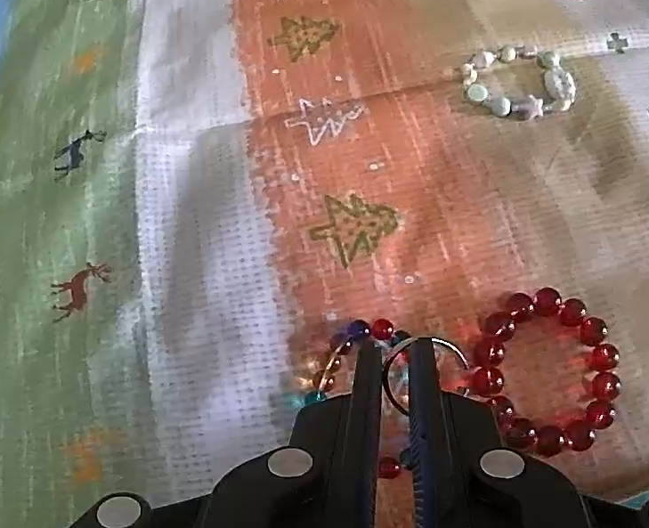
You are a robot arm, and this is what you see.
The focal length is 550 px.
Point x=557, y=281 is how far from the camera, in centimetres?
approximately 23.7 cm
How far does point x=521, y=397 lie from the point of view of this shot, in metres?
approximately 0.216 m
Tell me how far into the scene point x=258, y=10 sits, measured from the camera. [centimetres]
approximately 32.7 cm
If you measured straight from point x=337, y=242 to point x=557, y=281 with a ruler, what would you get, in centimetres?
approximately 10.4 cm
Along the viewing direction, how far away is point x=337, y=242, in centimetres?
approximately 25.5 cm
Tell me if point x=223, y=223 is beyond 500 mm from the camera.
no
